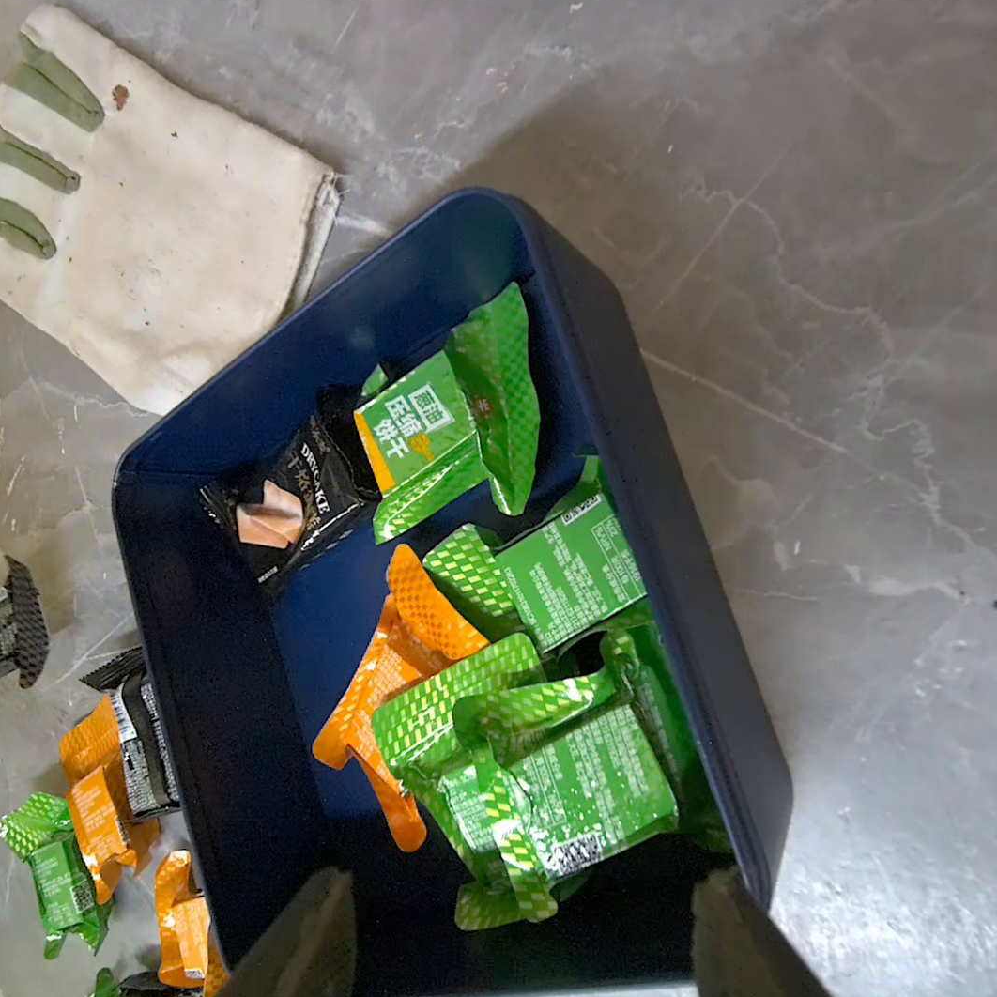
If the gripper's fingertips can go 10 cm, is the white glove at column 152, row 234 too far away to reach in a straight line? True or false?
True
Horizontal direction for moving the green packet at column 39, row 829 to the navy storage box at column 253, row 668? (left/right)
right
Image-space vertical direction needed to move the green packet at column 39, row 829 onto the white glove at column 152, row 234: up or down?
up
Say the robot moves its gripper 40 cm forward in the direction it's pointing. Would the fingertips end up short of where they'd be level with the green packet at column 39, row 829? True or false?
False
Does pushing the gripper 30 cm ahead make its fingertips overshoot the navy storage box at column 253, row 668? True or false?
True
